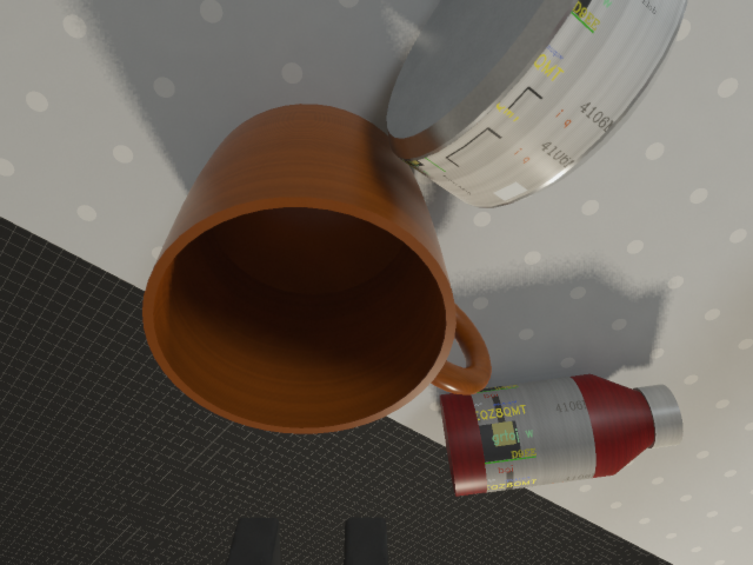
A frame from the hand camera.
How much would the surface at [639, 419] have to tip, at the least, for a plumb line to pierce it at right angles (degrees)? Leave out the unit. 56
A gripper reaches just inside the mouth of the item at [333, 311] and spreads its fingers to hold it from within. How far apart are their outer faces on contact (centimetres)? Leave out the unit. 9
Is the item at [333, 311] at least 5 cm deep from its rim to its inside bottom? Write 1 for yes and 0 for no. 1
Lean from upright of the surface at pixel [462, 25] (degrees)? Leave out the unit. 0
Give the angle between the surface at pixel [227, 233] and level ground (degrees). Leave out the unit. 0
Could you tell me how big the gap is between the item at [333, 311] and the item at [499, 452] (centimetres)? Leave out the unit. 5
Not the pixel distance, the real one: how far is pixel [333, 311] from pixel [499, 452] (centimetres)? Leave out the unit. 10
